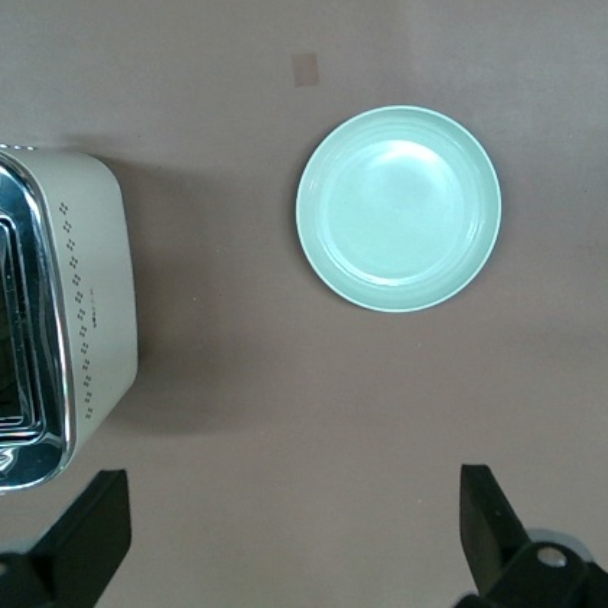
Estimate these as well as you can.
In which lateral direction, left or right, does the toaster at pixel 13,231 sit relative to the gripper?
Left, judging by the image.

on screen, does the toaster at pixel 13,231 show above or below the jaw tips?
In the image, the toaster at pixel 13,231 is above the jaw tips.

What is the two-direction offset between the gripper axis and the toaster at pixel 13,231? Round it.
Shift 20 centimetres left and 7 centimetres up.

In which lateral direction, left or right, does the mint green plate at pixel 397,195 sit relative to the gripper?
Right, judging by the image.

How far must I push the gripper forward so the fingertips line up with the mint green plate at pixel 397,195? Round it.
40 centimetres or so.

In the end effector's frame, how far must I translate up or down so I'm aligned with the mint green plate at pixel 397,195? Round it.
Move 10 centimetres up.

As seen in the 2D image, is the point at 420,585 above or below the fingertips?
In the 2D image, the point at 420,585 is below the fingertips.

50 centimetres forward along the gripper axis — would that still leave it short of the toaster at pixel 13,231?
no

